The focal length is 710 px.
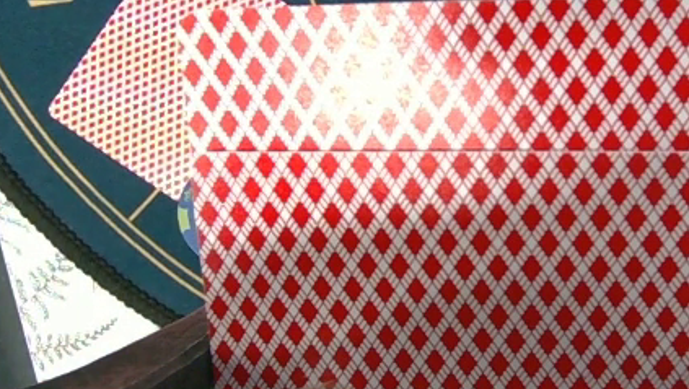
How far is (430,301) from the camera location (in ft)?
0.282

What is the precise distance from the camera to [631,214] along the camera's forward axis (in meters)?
0.078

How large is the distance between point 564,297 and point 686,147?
2.3cm

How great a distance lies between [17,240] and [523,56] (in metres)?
0.271

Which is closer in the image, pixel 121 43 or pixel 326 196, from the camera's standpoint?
pixel 326 196

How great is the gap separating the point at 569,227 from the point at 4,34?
0.273 m

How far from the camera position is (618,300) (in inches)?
3.16

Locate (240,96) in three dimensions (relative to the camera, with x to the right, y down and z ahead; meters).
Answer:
(-0.012, -0.012, 0.088)

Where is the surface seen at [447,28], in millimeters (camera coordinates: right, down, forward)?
(12, -19, 81)

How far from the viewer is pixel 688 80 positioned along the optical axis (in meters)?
0.075

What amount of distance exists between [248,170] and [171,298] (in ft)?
0.706

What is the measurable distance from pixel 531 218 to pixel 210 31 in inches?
1.75

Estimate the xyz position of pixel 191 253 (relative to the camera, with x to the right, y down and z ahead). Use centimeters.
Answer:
(-5.8, 2.3, 29.0)

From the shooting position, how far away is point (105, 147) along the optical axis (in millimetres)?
292

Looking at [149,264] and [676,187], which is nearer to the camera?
[676,187]

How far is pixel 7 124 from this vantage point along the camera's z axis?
0.972 ft

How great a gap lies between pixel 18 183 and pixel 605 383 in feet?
0.877

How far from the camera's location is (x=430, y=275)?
0.085m

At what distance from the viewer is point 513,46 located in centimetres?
8.0

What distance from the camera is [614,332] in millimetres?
81

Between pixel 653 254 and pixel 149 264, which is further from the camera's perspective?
pixel 149 264
